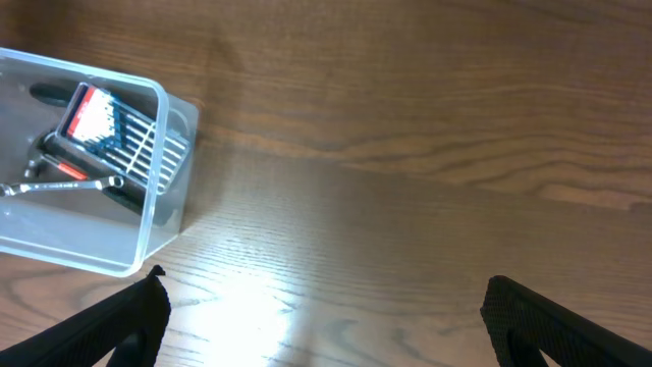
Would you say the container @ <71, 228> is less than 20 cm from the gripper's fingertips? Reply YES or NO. NO
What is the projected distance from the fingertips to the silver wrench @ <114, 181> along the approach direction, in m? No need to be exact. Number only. 0.28
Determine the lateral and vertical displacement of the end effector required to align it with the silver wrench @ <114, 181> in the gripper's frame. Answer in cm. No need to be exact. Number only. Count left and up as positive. (25, -9)
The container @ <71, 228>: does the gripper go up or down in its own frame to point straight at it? down
